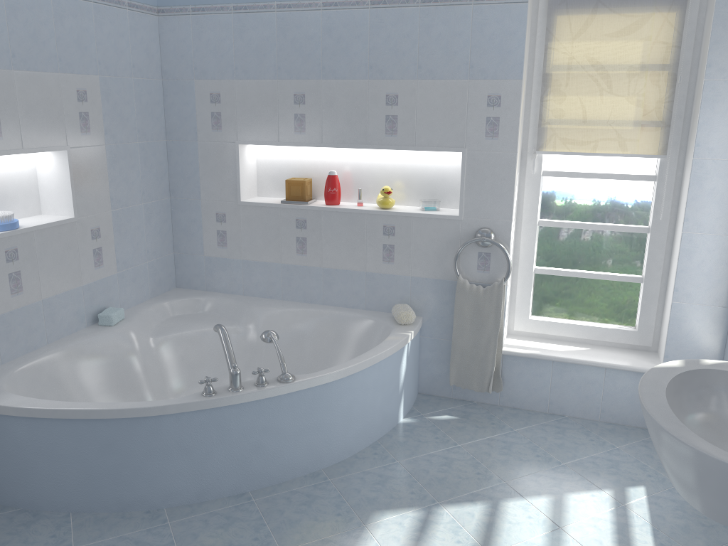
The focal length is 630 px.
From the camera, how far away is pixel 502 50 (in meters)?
2.94

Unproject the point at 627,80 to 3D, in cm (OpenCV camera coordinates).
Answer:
(123, -90, 295)

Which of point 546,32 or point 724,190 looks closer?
point 724,190

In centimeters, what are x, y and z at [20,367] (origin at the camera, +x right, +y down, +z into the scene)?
(-147, 41, 270)

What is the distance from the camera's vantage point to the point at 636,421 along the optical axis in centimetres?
315

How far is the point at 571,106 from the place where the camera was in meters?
3.06

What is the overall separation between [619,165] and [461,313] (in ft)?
3.49

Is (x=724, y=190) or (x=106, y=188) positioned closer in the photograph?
(x=724, y=190)

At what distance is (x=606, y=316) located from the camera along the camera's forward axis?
3277 millimetres

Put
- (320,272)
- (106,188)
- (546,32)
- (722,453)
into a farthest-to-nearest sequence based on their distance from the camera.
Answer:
(320,272) > (106,188) > (546,32) > (722,453)

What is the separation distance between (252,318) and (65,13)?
172 cm

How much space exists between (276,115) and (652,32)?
73.5 inches

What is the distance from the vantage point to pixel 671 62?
288 cm

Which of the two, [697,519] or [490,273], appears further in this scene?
[490,273]

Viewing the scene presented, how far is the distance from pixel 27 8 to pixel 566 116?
8.09ft

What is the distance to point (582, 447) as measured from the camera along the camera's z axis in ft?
9.73

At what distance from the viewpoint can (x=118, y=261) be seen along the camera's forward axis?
3.34 m

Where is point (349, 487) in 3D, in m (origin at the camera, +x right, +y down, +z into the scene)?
(-0.06, 0.90, 2.64)

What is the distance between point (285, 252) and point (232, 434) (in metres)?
1.30

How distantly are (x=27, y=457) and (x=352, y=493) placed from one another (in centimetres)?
127

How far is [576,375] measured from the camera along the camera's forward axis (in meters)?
3.19

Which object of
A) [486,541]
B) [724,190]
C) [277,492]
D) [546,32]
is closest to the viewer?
[486,541]

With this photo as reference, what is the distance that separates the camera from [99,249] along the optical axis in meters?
3.21
